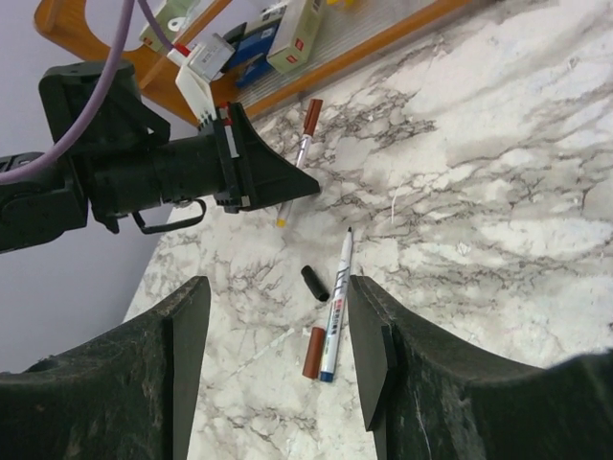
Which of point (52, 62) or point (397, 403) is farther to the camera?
point (52, 62)

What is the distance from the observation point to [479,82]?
33.7cm

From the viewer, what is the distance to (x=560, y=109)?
10.82 inches

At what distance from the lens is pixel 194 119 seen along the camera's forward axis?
67.7 centimetres

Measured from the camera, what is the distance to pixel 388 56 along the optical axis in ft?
1.465

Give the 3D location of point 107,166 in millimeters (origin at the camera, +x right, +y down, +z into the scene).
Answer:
(-163, -52, 337)

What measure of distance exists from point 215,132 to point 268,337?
0.202m

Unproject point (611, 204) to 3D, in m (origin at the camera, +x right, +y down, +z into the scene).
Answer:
(0.168, -0.014, 0.230)

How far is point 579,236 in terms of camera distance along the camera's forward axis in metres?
0.236

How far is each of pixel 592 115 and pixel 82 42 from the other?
0.612 m

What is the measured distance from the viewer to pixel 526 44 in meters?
0.316

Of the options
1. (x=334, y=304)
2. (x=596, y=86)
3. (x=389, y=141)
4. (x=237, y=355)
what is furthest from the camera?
(x=237, y=355)

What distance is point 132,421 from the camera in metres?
0.076

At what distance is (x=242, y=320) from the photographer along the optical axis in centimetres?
45.5

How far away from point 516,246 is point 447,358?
0.701ft

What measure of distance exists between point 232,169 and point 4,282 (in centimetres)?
54.0
